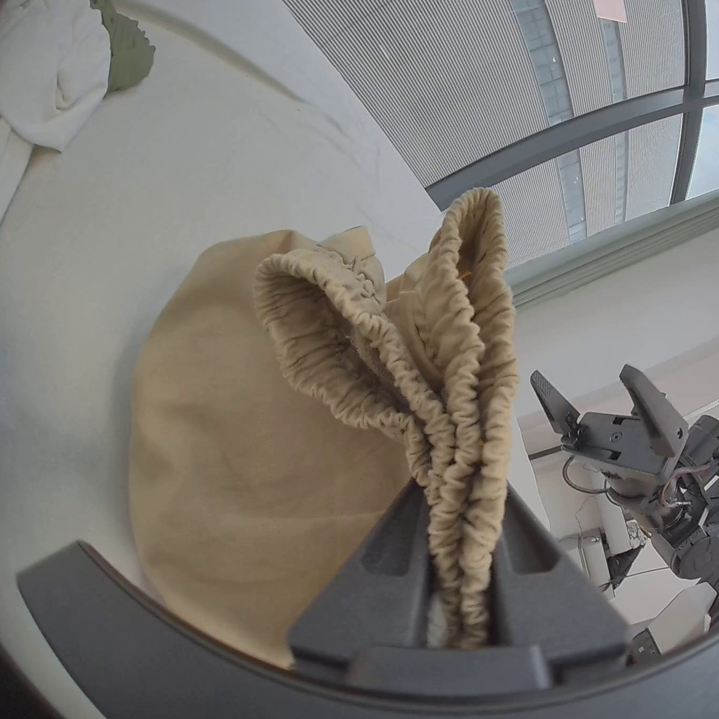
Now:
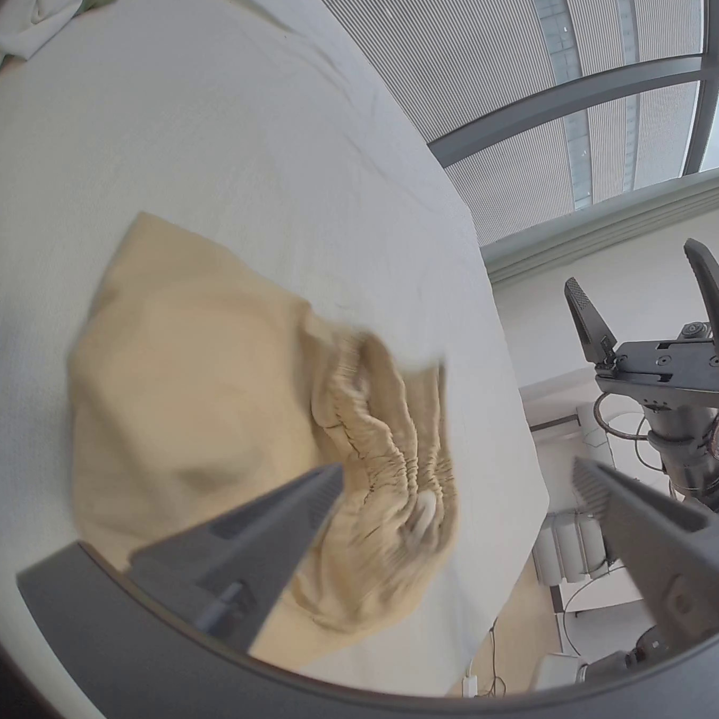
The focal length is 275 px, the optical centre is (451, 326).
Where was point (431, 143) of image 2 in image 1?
[429, 186]
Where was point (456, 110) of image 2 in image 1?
[455, 153]
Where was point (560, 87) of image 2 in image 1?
[552, 128]
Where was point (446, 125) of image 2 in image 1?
[444, 167]
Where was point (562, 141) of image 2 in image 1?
[556, 177]
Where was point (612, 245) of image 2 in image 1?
[607, 274]
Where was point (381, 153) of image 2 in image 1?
[388, 211]
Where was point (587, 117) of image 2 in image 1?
[579, 154]
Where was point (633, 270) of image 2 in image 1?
[627, 298]
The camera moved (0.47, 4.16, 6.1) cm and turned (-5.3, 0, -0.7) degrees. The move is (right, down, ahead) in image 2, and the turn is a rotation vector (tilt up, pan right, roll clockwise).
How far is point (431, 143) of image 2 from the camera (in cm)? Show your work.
Match in image 1: (429, 186)
Lens distortion: too large to triangulate
Depth by eye ≈ 116.2 cm
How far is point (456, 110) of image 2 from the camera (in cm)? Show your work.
Match in image 1: (455, 153)
Lens distortion: too large to triangulate
Depth by eye ≈ 104.3 cm
